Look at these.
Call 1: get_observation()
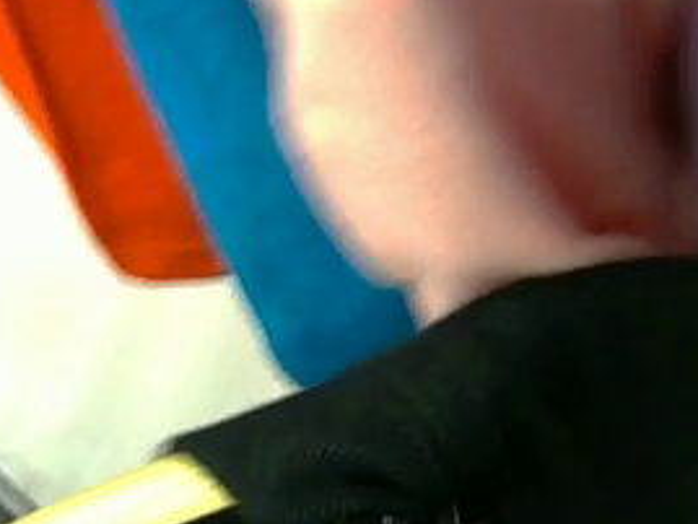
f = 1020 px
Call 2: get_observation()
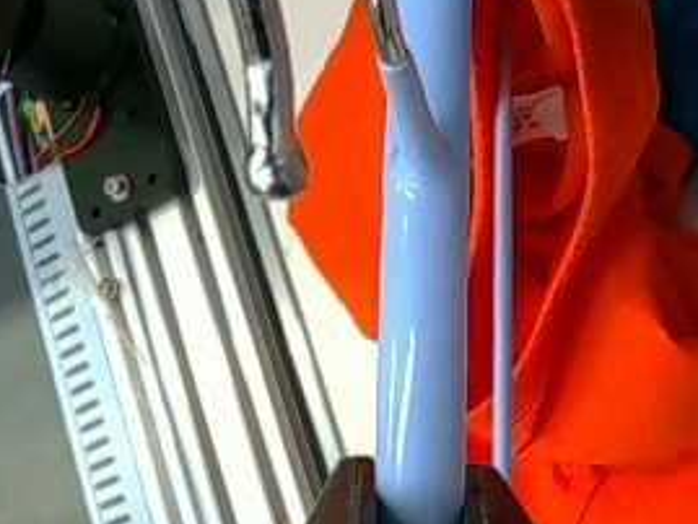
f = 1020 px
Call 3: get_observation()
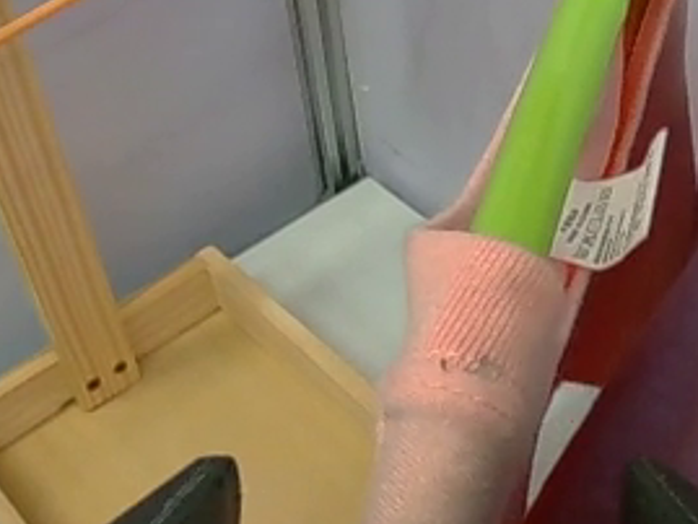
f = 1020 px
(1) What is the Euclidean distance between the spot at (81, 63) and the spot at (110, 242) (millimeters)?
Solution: 154 millimeters.
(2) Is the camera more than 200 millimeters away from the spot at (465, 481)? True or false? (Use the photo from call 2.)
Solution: False.
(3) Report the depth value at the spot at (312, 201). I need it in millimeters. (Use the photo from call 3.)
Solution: 931 millimeters.
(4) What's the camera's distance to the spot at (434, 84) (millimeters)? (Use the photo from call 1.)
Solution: 108 millimeters.
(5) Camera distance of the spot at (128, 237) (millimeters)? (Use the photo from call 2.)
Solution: 565 millimeters.
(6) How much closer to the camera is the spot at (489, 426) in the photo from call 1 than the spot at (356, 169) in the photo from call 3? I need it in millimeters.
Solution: 788 millimeters.
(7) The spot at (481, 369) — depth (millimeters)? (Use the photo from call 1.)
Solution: 124 millimeters.
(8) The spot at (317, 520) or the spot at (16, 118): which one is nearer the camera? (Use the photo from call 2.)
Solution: The spot at (317, 520).
